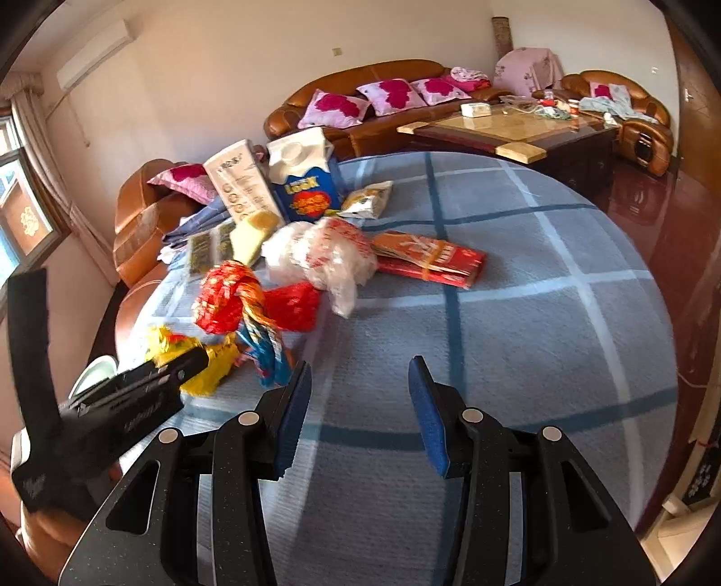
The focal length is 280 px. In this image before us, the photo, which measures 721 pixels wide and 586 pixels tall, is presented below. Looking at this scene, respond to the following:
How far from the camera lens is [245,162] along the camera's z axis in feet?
0.833

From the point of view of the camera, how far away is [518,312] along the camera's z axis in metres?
0.166

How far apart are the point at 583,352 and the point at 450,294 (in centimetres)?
10.6

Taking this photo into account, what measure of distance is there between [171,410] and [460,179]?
35.9cm

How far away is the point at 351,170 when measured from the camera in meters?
0.404

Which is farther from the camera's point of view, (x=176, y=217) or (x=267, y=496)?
(x=176, y=217)

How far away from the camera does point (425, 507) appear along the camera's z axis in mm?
104

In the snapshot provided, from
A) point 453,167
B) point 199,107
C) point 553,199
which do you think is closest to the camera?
point 553,199

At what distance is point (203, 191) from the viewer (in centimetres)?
123.3

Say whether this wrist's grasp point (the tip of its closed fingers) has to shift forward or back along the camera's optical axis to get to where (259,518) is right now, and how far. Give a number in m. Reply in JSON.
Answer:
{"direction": "back", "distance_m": 0.085}

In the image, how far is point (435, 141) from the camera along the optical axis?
1.082m

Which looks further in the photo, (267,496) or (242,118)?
(242,118)

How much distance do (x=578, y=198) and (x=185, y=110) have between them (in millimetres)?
2779

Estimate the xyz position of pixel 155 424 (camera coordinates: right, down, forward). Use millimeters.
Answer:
(-100, 64, 100)

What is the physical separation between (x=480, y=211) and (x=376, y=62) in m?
2.918

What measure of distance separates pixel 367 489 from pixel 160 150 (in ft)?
9.309

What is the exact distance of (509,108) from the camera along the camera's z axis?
1.174 m

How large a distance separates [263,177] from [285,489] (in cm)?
28.7

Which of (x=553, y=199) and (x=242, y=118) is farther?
(x=242, y=118)

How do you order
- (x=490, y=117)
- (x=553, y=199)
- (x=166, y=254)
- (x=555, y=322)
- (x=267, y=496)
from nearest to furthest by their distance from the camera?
(x=267, y=496)
(x=555, y=322)
(x=553, y=199)
(x=166, y=254)
(x=490, y=117)

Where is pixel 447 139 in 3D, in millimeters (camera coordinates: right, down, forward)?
(387, -666, 1004)

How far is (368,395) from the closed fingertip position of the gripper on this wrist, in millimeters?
40

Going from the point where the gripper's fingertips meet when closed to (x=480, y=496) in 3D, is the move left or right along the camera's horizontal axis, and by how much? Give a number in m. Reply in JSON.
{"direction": "right", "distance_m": 0.025}

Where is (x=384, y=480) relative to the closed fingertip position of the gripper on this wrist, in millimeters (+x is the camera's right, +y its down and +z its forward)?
(13, 59, -8)

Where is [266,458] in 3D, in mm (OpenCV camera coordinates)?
(-24, 44, 63)

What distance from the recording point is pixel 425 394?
0.286 feet

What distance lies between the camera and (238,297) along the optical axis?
8.30 inches
